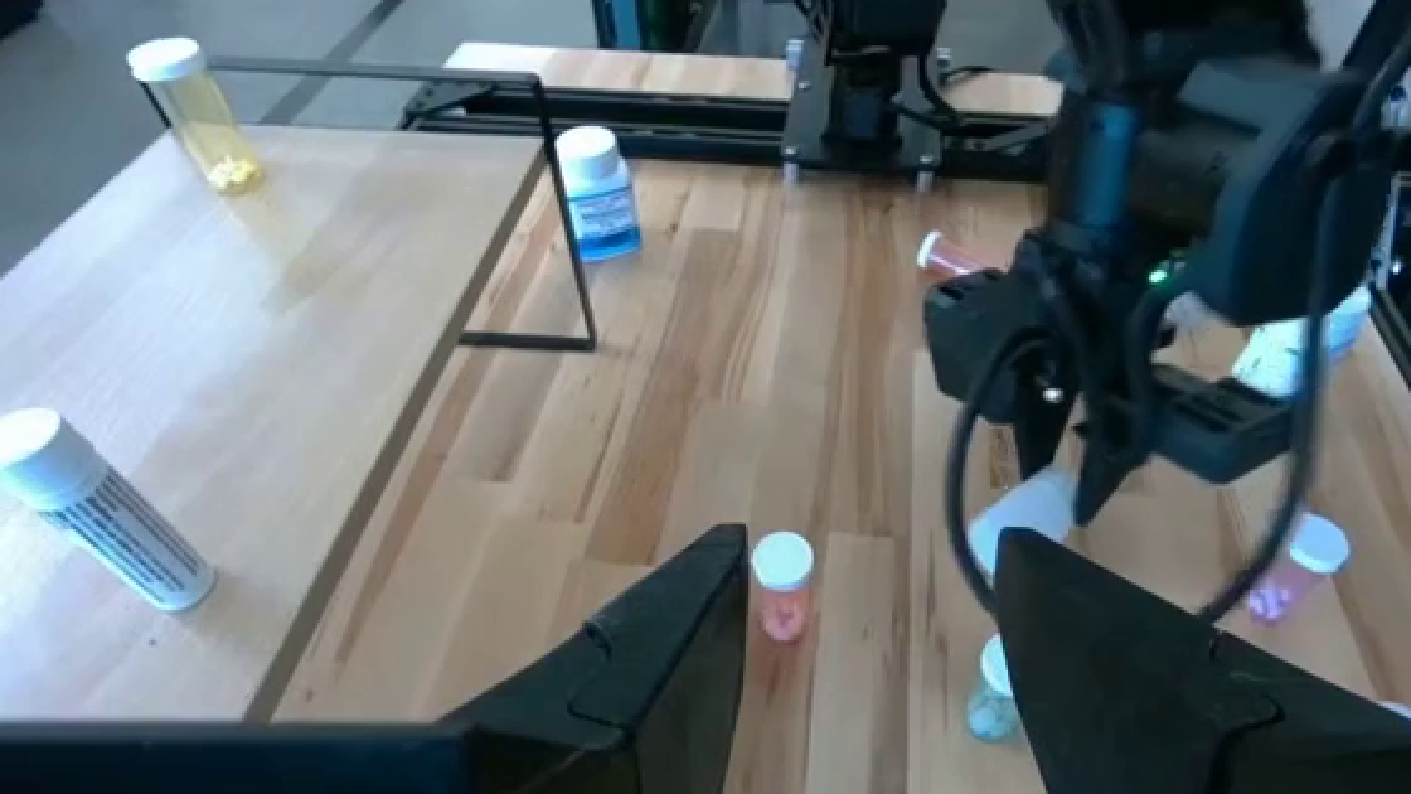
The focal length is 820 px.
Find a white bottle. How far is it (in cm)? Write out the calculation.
Position in the image: (595, 170)
Endpoints: (586, 128), (613, 256)
Size in the image = sqrt((613 - 586)**2 + (256 - 128)**2) = 131 px
Real size ~ 8.7 cm
Depth = focal length * real size / size in the image = 820 * 8.7 / 131 = 54.5 cm
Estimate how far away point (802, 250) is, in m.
0.59
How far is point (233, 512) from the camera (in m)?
0.26
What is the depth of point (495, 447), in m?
0.47
